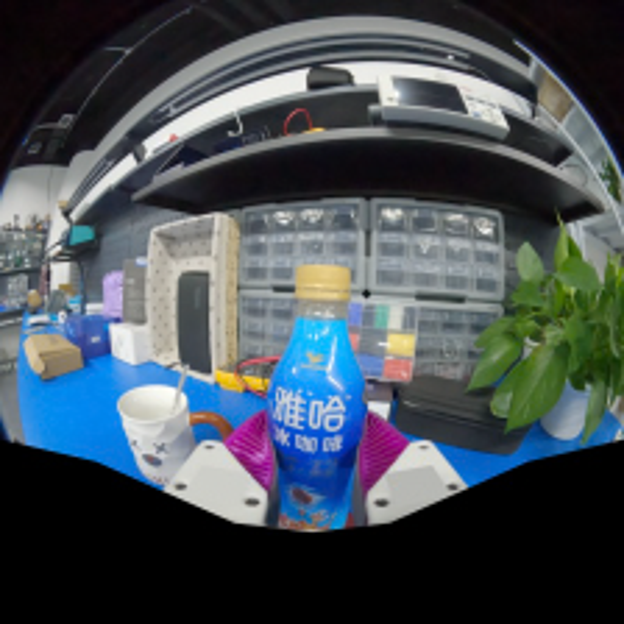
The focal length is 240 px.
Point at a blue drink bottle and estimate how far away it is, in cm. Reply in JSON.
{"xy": [316, 410], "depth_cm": 9.8}
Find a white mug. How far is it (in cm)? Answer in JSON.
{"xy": [160, 438], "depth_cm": 16.3}
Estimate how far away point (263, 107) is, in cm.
42.8
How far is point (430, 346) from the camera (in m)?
0.421
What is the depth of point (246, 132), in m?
0.544
